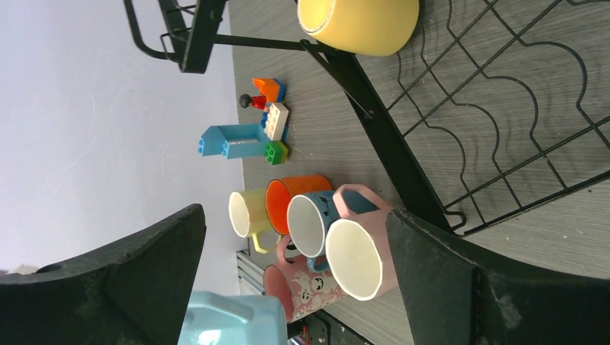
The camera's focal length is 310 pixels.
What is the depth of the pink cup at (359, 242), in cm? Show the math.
Real size ≈ 12.4 cm
Opposite edges: (356, 185), (363, 300)
Apparent size = sqrt((363 - 356)^2 + (300 - 185)^2) = 115 px
Depth = focal length * real size / apparent size = 310 * 12.4 / 115 = 33.4 cm
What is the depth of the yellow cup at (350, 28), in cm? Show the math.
Real size ≈ 11.6 cm
Opposite edges: (301, 28), (414, 28)
Apparent size = 414 - 301 = 113 px
Depth = focal length * real size / apparent size = 310 * 11.6 / 113 = 31.8 cm
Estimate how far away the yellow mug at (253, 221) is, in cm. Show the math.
Real size ≈ 11.4 cm
Opposite edges: (243, 190), (264, 253)
Apparent size = sqrt((264 - 243)^2 + (253 - 190)^2) = 66 px
Depth = focal length * real size / apparent size = 310 * 11.4 / 66 = 53.5 cm
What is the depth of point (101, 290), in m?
0.072
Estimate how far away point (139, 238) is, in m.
0.099
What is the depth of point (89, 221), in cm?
67.3
